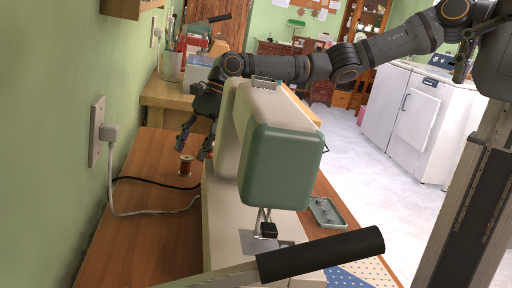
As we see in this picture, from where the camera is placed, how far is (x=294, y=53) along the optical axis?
5367 millimetres

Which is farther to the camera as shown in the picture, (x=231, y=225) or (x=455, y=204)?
(x=455, y=204)

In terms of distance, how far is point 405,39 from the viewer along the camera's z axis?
1004 mm

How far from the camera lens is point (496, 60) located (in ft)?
3.002

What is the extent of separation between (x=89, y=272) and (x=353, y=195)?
254.9cm

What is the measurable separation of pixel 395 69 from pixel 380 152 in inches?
34.50

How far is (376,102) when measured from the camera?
4363 mm

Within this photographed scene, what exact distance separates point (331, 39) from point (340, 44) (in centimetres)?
489.8

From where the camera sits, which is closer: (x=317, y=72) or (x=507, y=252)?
(x=317, y=72)

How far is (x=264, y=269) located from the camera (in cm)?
30.4

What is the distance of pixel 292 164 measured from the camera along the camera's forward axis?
0.527 metres

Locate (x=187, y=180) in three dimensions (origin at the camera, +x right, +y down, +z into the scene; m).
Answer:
(-0.163, 0.087, 0.931)

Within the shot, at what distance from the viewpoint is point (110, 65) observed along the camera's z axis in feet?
2.388

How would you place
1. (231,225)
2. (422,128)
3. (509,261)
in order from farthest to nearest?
1. (422,128)
2. (509,261)
3. (231,225)

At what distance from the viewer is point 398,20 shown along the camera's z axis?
5.581 m

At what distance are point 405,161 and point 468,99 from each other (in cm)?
79.0

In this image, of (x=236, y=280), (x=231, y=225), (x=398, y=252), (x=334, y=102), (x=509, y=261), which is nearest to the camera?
(x=236, y=280)

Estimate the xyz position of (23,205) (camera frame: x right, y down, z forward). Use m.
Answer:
(-0.228, 0.060, 0.383)

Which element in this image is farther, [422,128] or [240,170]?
[422,128]

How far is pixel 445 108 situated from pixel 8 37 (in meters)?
3.402

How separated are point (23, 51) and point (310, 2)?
566.2cm

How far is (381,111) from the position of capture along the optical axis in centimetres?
422.9

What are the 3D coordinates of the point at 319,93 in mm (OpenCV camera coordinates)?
(915, -728, 5625)
